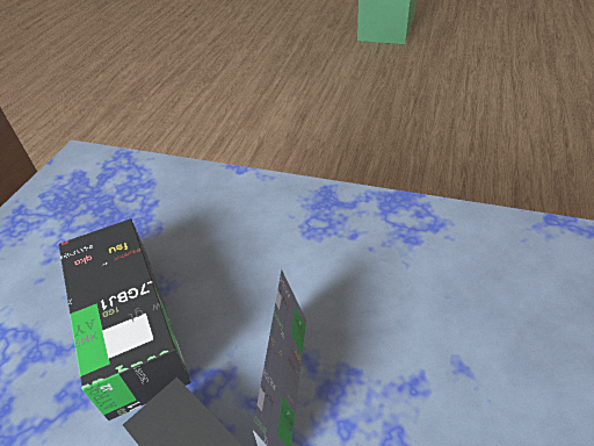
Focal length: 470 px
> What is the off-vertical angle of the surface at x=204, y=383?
90 deg
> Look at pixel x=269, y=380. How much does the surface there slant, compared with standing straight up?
13 deg
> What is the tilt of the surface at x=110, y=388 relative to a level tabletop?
90 deg
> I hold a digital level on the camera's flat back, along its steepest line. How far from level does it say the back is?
45 deg
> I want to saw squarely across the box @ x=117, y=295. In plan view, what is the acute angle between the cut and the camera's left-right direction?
23 deg
